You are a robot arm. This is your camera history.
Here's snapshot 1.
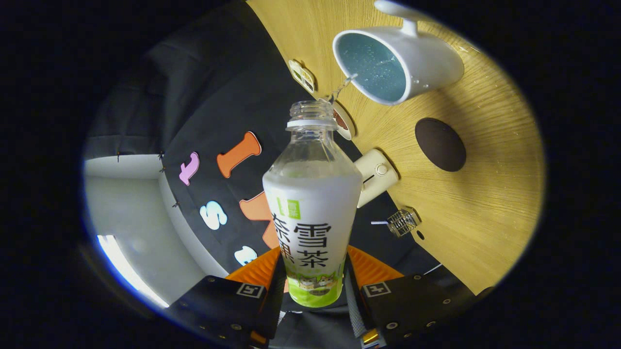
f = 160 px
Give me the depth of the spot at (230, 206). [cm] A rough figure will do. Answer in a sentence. In this image, the depth of the spot at (230, 206) is roughly 78cm.
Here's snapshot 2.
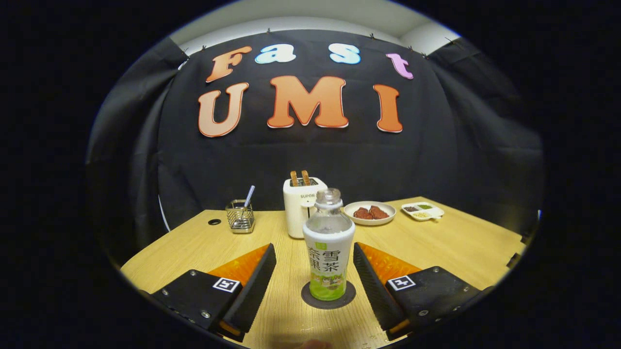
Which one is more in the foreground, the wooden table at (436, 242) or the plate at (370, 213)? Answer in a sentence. In the comparison between the wooden table at (436, 242) and the plate at (370, 213), the closer to the camera is the wooden table.
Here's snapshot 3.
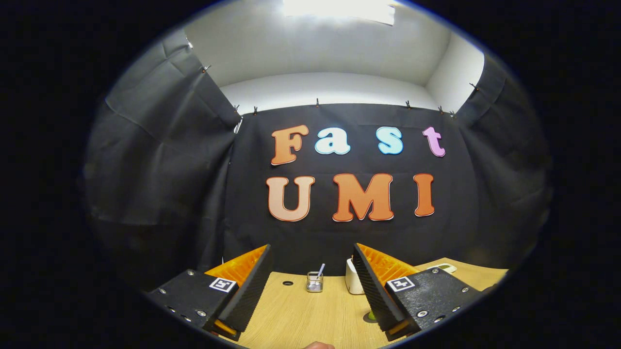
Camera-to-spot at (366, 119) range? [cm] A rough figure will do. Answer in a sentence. The photo places the spot at (366, 119) at a depth of 102cm.
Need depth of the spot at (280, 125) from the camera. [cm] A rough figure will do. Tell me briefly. The depth at the spot at (280, 125) is 108cm.
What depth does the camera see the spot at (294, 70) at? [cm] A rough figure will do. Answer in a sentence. The photo places the spot at (294, 70) at a depth of 172cm.
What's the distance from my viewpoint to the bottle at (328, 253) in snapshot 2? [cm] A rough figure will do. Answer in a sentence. By my estimate, the bottle at (328, 253) in snapshot 2 is 13cm from the camera.
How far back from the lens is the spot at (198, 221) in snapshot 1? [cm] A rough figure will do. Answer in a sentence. The estimated depth of the spot at (198, 221) in snapshot 1 from the camera is 85cm.
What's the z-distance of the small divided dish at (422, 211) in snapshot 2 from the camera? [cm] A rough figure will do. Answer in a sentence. The camera is separated from the small divided dish at (422, 211) in snapshot 2 by 47cm.
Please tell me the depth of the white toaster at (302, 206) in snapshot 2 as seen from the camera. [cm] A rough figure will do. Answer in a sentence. The range from the camera to the white toaster at (302, 206) in snapshot 2 is 37cm.
